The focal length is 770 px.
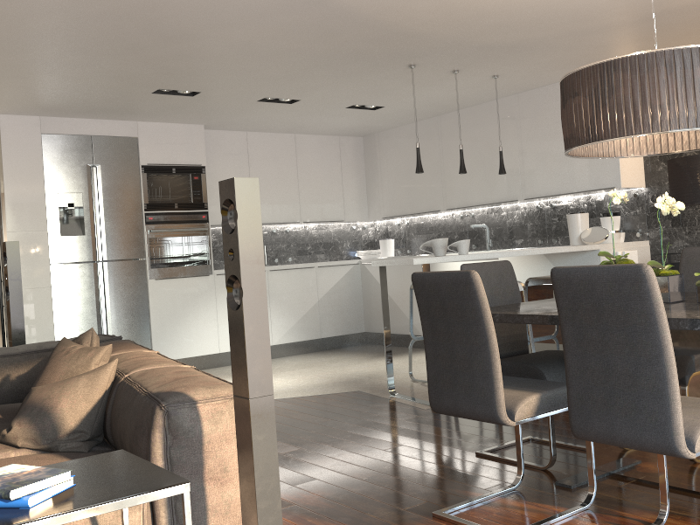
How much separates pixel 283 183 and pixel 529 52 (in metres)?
3.75

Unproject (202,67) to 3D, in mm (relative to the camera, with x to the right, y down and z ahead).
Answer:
(-1078, -1429, 5682)

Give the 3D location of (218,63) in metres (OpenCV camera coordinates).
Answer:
(-0.94, -1.44, 5.59)

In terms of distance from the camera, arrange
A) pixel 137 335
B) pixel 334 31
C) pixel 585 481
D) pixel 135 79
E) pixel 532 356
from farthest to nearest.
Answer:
pixel 137 335, pixel 135 79, pixel 334 31, pixel 532 356, pixel 585 481

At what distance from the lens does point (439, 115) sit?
8.25 m

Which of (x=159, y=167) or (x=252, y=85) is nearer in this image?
(x=252, y=85)

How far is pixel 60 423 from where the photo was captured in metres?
2.87

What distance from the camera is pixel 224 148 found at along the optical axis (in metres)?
8.37

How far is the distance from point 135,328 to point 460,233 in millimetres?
3582

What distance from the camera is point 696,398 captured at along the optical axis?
2.50 metres

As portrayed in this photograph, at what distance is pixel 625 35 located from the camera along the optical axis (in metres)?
5.41

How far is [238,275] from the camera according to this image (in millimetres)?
2041

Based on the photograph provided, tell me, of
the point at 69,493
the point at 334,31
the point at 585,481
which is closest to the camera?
the point at 69,493

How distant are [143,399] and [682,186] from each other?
4.59 m

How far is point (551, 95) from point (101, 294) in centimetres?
460

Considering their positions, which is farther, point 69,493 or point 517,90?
point 517,90

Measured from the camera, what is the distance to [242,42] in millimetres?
5086

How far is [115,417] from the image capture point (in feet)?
9.04

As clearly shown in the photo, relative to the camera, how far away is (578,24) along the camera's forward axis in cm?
509

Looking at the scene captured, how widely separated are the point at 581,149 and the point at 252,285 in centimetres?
173

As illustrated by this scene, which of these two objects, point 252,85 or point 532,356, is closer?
point 532,356

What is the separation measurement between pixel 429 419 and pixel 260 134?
4.78m

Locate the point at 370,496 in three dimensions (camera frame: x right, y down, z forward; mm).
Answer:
(91, 1012, 3347)
